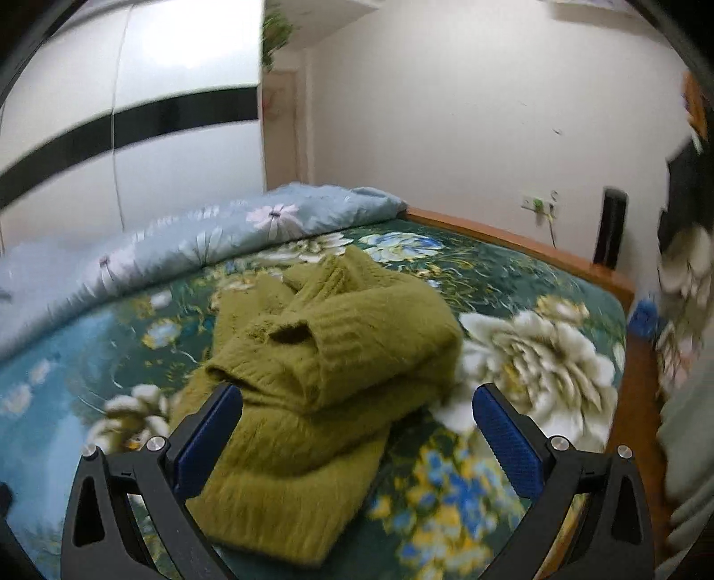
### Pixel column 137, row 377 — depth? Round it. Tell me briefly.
10 inches.

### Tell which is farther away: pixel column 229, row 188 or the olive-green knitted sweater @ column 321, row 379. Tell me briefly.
Pixel column 229, row 188 is the farther one.

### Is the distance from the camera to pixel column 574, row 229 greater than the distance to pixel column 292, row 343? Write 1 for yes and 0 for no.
1

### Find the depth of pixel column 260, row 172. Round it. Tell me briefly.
It's about 67 inches away.

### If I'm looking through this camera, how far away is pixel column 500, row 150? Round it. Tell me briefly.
I'd say 55 inches.

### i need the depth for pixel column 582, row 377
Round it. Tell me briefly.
Approximately 9 inches.

